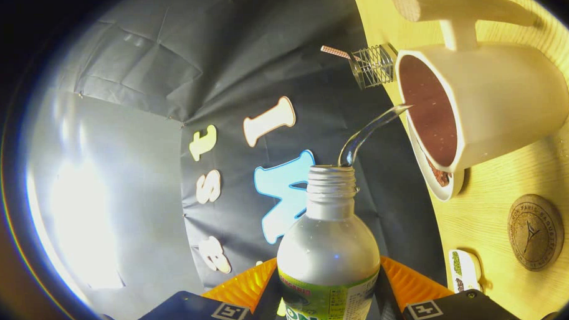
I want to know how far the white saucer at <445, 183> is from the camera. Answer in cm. Estimated at 23.2 cm.
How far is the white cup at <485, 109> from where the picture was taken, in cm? It's about 4.6 cm away.
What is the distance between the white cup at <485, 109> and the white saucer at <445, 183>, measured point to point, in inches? About 10.0 in apart.
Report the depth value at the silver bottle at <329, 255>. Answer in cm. The depth is 8.7 cm.
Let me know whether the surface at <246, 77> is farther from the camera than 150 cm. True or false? false
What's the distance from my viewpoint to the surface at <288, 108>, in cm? Roughly 81.2 cm.
